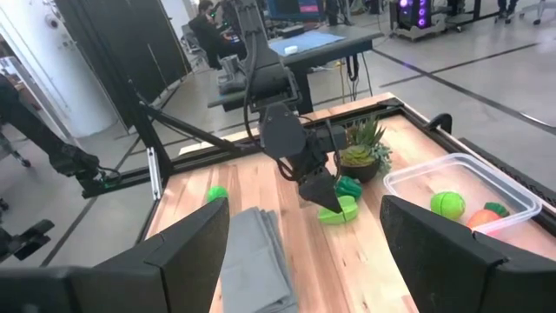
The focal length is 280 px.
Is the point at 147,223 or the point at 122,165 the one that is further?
the point at 122,165

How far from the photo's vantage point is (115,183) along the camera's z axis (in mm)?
872

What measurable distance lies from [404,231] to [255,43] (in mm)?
440

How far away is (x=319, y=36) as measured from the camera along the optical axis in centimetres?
137.6

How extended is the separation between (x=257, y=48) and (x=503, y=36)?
4530 millimetres

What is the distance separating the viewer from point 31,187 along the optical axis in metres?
3.219

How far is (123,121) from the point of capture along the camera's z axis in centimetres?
373.1

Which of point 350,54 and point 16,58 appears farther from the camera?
point 16,58

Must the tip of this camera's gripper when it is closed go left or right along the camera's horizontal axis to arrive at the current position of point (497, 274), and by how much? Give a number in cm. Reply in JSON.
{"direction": "right", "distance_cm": 3.3}

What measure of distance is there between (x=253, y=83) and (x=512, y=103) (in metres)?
2.724

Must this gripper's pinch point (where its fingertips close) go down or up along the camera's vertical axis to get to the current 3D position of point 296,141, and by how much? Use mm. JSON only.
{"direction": "up", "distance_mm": 41}

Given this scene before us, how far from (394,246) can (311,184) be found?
329 millimetres

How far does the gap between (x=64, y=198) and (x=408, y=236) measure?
3488 millimetres

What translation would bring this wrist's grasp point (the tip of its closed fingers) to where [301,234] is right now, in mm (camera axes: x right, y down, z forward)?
(32, 129, 433)

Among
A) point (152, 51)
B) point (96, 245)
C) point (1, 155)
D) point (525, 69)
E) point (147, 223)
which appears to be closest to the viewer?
point (147, 223)

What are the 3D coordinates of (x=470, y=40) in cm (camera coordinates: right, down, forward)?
(259.5, -159.2, 379.8)

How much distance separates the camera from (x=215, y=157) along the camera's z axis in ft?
2.818

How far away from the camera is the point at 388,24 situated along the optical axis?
5.130 meters

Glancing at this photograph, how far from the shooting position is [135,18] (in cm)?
436.8

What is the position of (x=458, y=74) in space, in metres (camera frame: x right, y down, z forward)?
(1.925, -0.896, 3.013)

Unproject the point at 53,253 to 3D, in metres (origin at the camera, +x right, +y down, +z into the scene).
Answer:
(-1.688, 0.715, 2.084)

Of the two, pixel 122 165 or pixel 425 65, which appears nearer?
pixel 122 165

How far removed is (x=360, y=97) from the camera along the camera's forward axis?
3060 mm

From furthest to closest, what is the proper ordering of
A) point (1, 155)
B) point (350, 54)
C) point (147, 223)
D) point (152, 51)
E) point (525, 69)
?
point (152, 51), point (1, 155), point (525, 69), point (350, 54), point (147, 223)

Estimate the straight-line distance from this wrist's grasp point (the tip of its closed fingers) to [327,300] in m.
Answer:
0.374

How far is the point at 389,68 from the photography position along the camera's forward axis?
12.040ft

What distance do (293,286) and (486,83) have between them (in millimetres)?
3130
